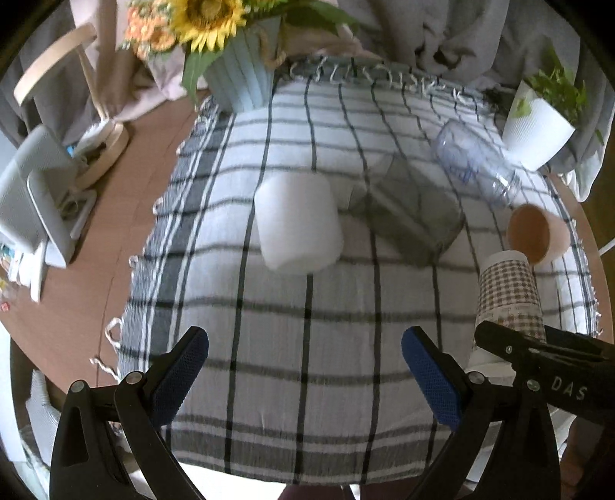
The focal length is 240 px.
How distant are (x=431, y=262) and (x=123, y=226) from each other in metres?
0.37

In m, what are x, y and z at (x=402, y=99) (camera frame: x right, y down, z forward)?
(0.181, -0.299, 0.335)

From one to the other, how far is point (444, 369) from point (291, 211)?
134 millimetres

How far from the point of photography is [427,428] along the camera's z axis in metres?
0.14

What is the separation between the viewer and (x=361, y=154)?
10.51 inches

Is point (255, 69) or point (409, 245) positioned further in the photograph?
point (255, 69)

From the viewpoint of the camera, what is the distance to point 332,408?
0.16 metres

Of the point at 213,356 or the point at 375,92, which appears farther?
the point at 375,92

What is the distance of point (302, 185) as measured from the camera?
6.64 inches

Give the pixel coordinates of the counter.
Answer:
(88,269)

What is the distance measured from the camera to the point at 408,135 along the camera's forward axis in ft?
0.94

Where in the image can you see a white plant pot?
(538,130)

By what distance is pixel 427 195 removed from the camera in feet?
0.58

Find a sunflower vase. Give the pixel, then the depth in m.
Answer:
(240, 83), 0.265 m

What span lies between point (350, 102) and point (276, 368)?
39.4 cm

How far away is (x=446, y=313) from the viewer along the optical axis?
0.19 meters

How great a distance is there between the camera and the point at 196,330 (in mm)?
95

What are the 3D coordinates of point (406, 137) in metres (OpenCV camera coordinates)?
(0.147, -0.178, 0.285)

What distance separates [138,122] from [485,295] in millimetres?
654

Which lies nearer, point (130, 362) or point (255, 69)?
point (130, 362)
